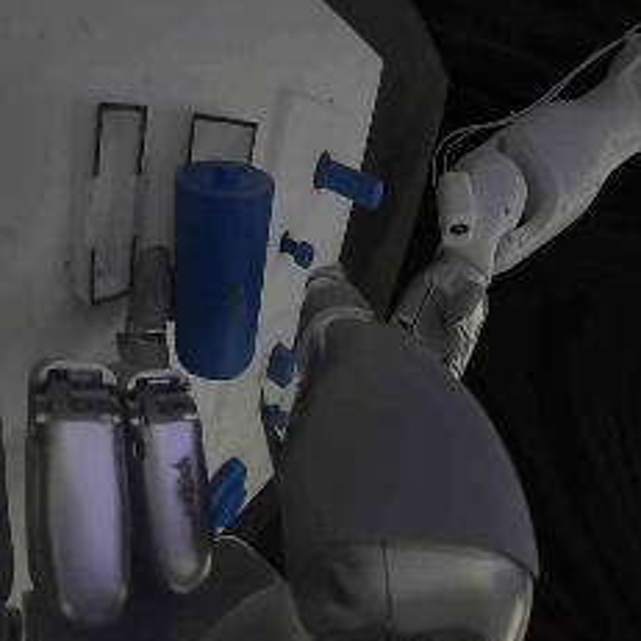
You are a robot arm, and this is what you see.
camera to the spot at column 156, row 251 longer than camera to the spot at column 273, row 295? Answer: nope
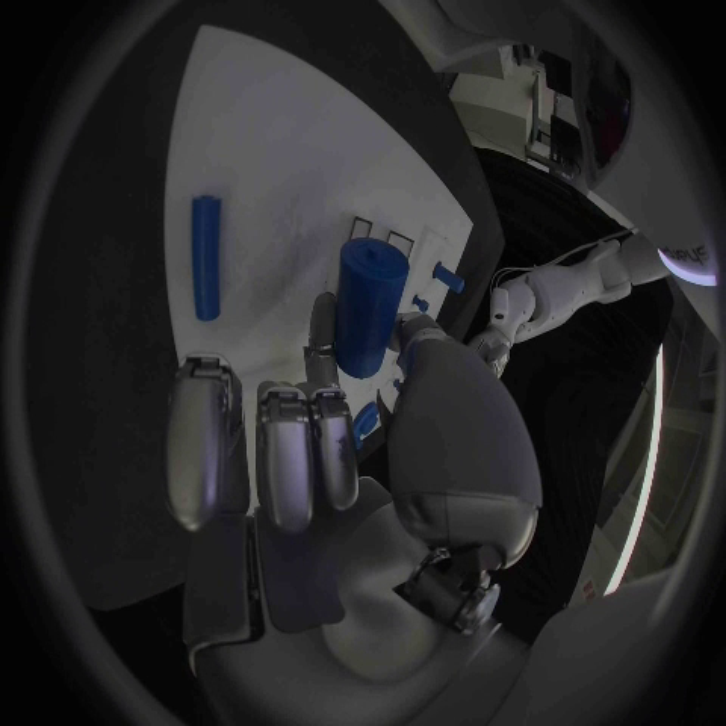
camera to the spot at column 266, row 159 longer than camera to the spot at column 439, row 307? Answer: nope
